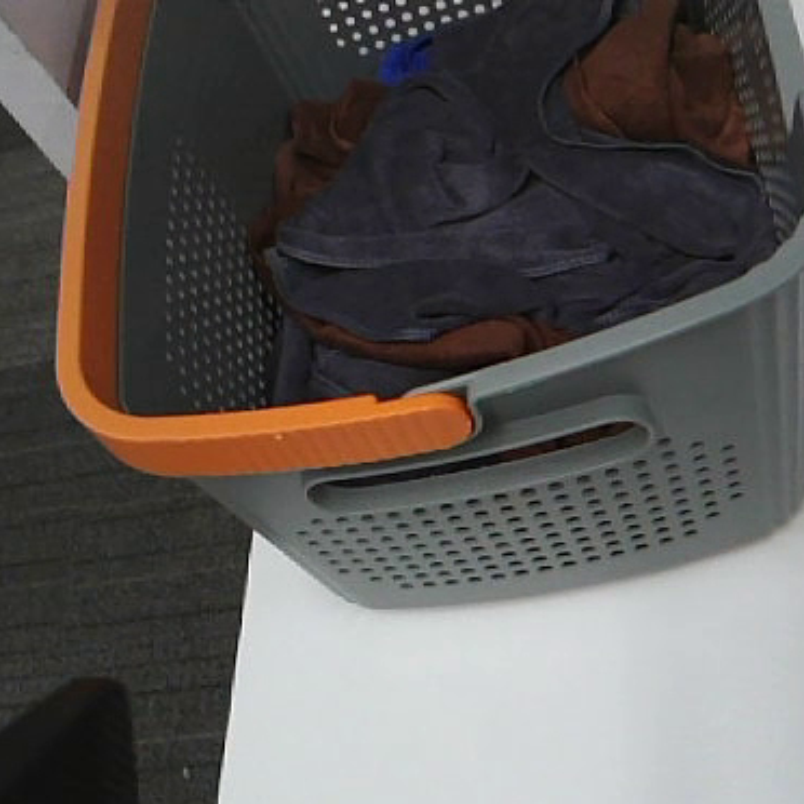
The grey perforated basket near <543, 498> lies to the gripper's right.
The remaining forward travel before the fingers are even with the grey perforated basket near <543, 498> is 26 cm.
